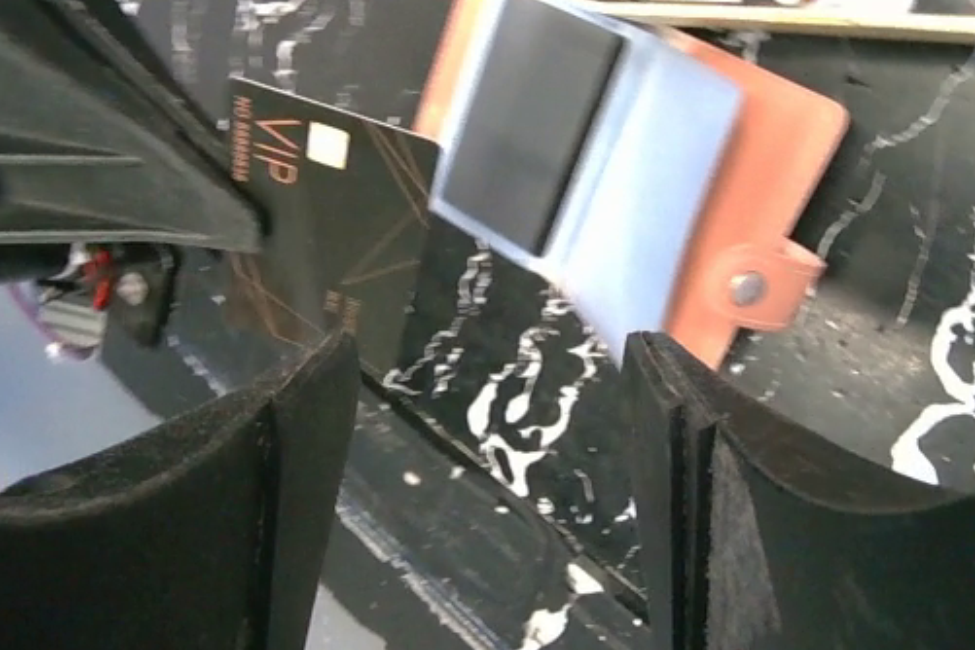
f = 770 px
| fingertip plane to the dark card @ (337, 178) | 6 cm. |
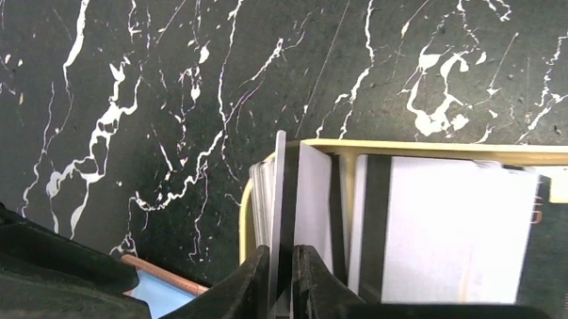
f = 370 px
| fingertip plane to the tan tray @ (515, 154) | 4 cm. |
